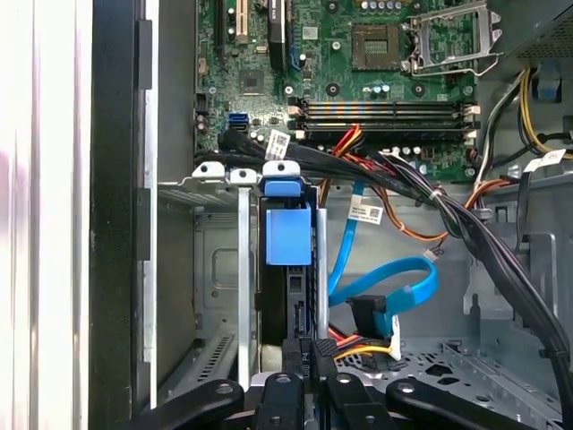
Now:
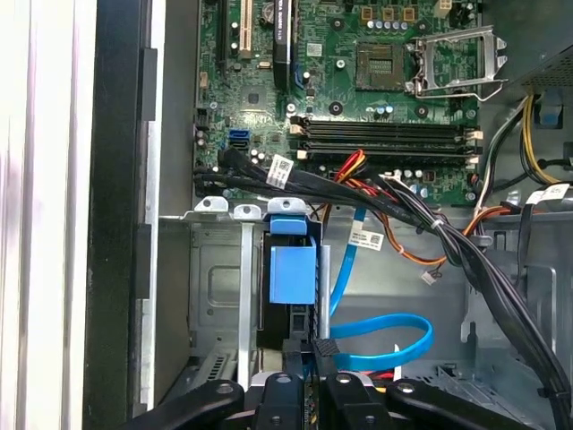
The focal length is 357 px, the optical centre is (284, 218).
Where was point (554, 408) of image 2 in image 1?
[555, 365]
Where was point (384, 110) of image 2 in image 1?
[381, 89]
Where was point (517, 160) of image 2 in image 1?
[516, 135]
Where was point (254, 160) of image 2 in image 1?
[254, 141]
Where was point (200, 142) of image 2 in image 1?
[201, 126]
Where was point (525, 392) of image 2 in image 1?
[529, 362]
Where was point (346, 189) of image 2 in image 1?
[343, 163]
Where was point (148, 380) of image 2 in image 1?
[151, 340]
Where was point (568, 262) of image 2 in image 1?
[566, 225]
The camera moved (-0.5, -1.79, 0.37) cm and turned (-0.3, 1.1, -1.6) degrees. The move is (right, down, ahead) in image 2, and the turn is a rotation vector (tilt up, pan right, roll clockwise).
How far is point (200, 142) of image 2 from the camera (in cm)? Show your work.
Same point in image 1: (201, 126)
Lens distortion: small
With the camera's turn undone = (201, 126) rotated by (0.3, -1.1, 1.6) degrees = (196, 121)
Disparity in y = 121 - 142 = -21 px
Pixels from centre = 121 - 218 = -97 px
Depth = (focal length × move down - pixels from centre × move ahead) / disparity = (357 × (-1.79) - (-97) × 0.37) / (-21) = (-639.03 - (-35.89)) / (-21) = -603.14 / (-21) = 28.7 cm
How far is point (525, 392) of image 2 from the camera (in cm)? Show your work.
Same point in image 1: (529, 362)
Lens distortion: small
With the camera's turn undone = (529, 362) rotated by (0.3, -1.1, 1.6) degrees = (515, 365)
Disparity in y = 365 - 392 = -27 px
Pixels from centre = 365 - 218 = 147 px
Depth = (focal length × move down - pixels from centre × move ahead) / disparity = (357 × (-1.79) - 147 × 0.37) / (-27) = (-639.03 - 54.39) / (-27) = -693.42 / (-27) = 25.7 cm
